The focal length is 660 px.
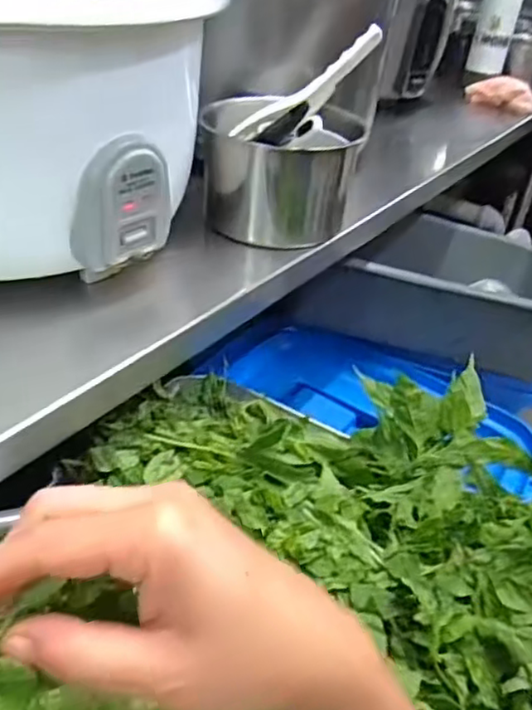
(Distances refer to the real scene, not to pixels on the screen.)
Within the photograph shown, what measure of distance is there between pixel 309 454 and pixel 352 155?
0.341 metres

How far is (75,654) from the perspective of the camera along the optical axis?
0.220 meters

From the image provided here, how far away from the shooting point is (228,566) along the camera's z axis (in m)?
0.227

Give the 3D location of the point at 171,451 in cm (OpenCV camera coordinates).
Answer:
(-8.8, 9.0, 62.3)

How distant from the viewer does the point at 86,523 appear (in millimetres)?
217

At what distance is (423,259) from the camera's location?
1193 mm

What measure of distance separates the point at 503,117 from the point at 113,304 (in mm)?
1022

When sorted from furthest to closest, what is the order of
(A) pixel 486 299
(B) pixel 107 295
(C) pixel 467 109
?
1. (C) pixel 467 109
2. (A) pixel 486 299
3. (B) pixel 107 295

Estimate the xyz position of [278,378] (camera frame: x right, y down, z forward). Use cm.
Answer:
(1.9, 3.8, 106.5)

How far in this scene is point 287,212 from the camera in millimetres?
775

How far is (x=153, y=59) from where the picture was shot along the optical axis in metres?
0.608

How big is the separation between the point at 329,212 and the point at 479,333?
37.7 cm

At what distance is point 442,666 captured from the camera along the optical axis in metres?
0.504

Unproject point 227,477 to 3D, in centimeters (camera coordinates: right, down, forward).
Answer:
(-3.5, 10.9, 59.6)

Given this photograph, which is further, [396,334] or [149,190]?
[396,334]

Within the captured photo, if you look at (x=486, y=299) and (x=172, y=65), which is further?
(x=486, y=299)

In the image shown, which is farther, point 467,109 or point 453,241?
point 467,109

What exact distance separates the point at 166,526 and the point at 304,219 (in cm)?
60.6

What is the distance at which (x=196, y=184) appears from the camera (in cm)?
75.6

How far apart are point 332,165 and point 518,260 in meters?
0.569

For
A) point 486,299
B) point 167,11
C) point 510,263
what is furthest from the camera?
point 510,263

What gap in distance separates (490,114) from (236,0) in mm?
743

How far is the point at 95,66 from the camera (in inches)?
23.43
